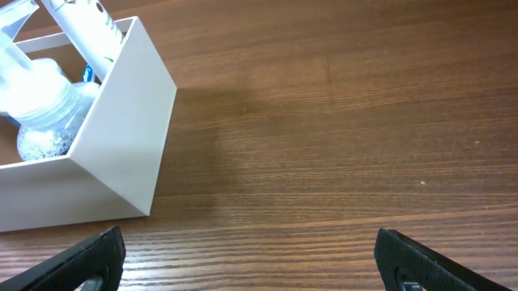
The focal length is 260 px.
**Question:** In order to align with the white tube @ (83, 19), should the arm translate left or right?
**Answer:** left

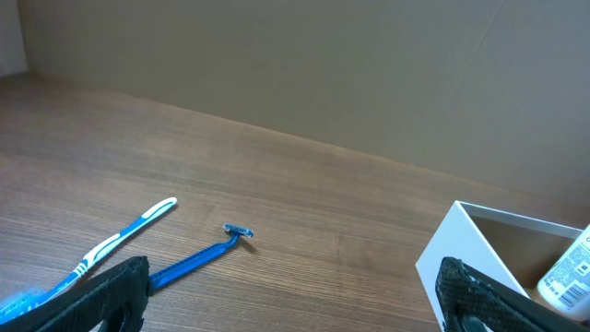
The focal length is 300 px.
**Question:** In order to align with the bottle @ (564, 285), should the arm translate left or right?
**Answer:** right

